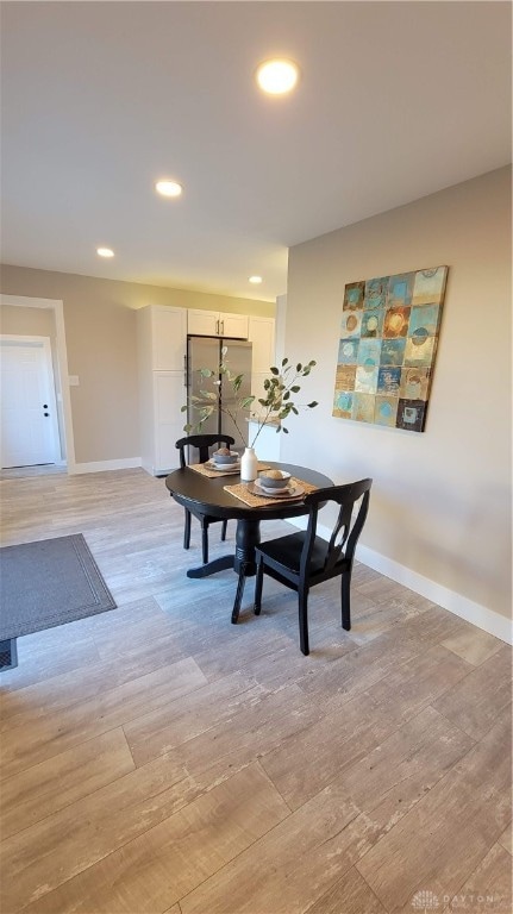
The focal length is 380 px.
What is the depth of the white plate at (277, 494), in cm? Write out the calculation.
Edge pixels: (249, 491), (304, 489)
Physical size ≈ 30.2 cm
Size in pixels = √((304 - 249)² + (491 - 489)²) = 55 px
Depth = focal length · physical size / size in pixels = 380 · 30.2 / 55 = 208.7 cm
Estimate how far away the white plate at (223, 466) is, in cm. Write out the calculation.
Edge pixels: (205, 465), (240, 466)
Physical size ≈ 22.9 cm
Size in pixels = √((240 - 205)² + (466 - 465)²) = 35 px
Depth = focal length · physical size / size in pixels = 380 · 22.9 / 35 = 248.6 cm
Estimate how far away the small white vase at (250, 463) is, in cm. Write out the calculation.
Edge pixels: (249, 447), (248, 483)
Physical size ≈ 21.7 cm
Size in pixels = √((249 - 248)² + (483 - 447)²) = 36 px
Depth = focal length · physical size / size in pixels = 380 · 21.7 / 36 = 229.1 cm
